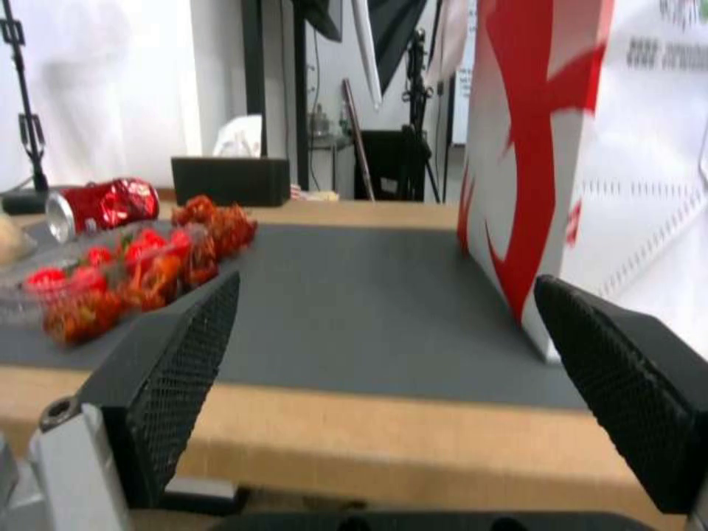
Query: In this picture, how far from the camera is the spot at <624, 413>?
[1] 85 millimetres
[2] 43 millimetres
Result: 1
Query: Need the farther of the spot at <372, 165> and the spot at <290, 279> from the camera.
[1] the spot at <290, 279>
[2] the spot at <372, 165>
Result: 2
Query: Estimate the distance between the camera and the spot at <620, 217>.
[1] 119 millimetres
[2] 167 millimetres
[3] 236 millimetres
Result: 3
